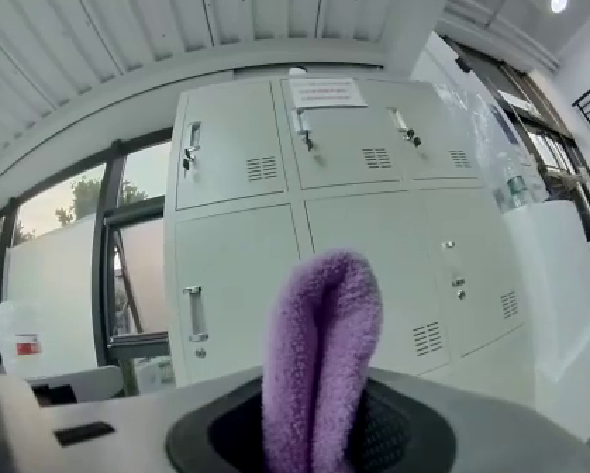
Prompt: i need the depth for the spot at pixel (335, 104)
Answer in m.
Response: That's 0.573 m.

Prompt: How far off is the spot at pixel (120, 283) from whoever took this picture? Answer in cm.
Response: Roughly 124.2 cm.

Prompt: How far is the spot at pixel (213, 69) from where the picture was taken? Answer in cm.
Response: Around 123.4 cm.

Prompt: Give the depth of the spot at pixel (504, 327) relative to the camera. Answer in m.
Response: Approximately 0.374 m.

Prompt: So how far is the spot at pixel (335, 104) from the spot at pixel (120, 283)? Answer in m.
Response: Around 1.637 m, point to point.

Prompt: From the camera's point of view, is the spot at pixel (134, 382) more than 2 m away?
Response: no

